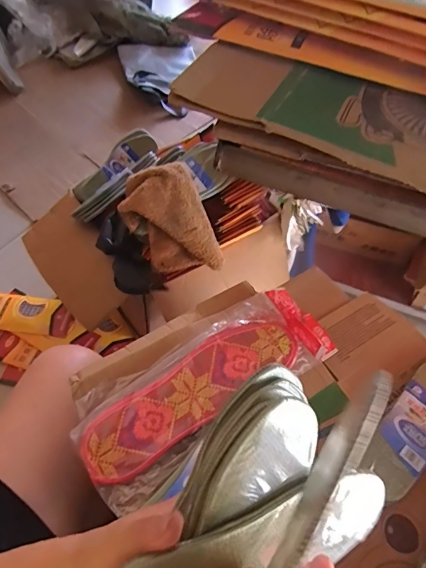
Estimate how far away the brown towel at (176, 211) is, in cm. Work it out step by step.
Opposite edges: (145, 168), (185, 269)
Actual size ≈ 19.3 cm
Apparent size = √((185 − 145)² + (269 − 168)²) = 109 px
Focal length ≈ 400 px
Depth = focal length × actual size ÷ apparent size = 400 × 19.3 ÷ 109 = 70.8 cm
